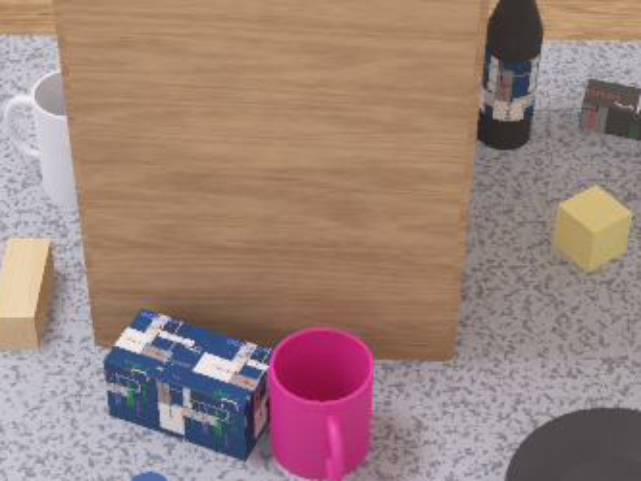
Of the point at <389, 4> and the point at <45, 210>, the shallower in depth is the point at <389, 4>.
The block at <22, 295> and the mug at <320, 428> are 0.32 metres apart.
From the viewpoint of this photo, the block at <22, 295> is 1.38 metres away.
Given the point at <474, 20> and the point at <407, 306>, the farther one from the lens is the point at <407, 306>.
